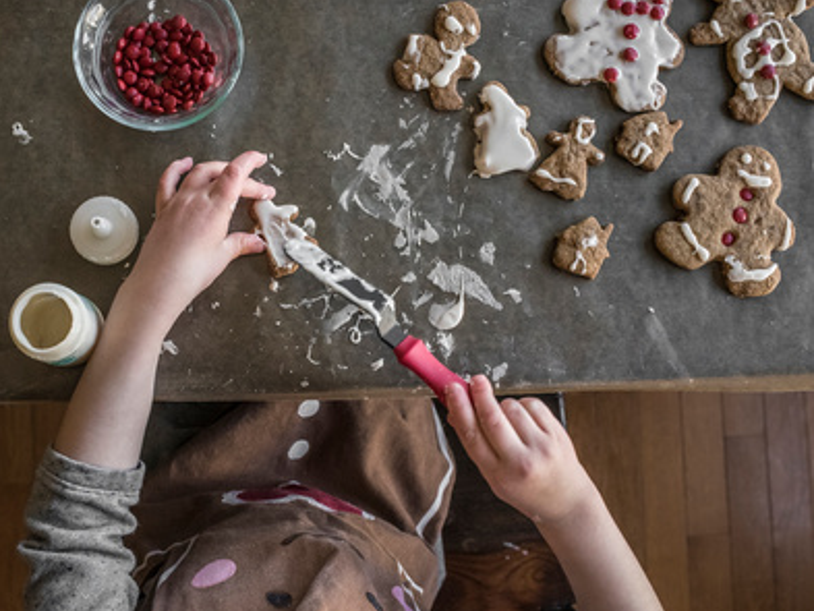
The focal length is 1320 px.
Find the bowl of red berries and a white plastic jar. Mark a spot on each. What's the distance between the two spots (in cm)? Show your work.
Bowl of red berries: at (158, 48), depth ≈ 86.9 cm
White plastic jar: at (54, 324), depth ≈ 81.6 cm
Difference across the image ≈ 18.9 cm
Depth difference = 86.9 - 81.6 = 5.3 cm
Straight-line distance = √(difference across the image² + depth difference²) = √(18.9² + 5.3²) = 19.6 cm
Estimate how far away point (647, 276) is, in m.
0.861
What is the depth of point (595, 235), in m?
0.854
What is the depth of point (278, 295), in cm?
85.6
